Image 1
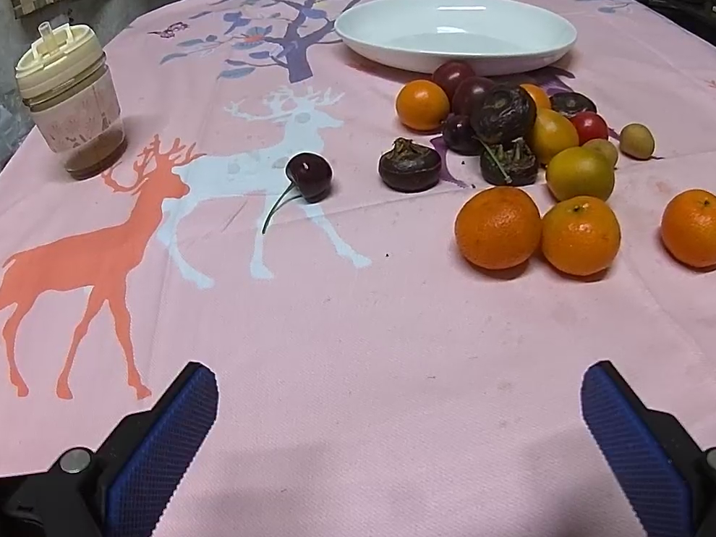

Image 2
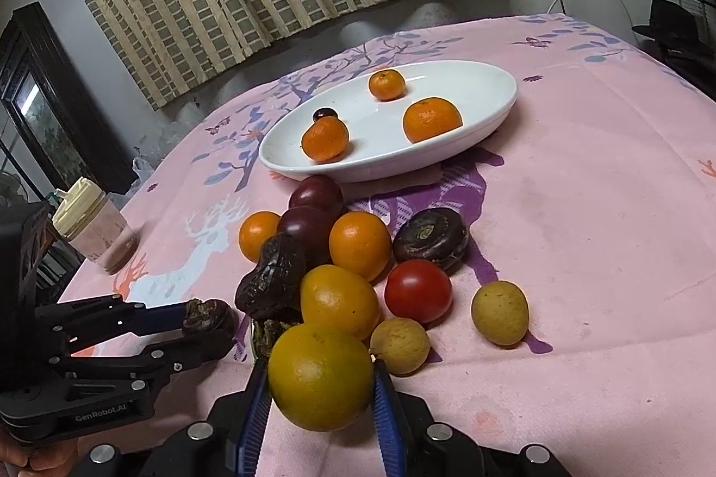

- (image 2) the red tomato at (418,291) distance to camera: 5.6 in
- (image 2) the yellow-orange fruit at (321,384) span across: 1.4 in
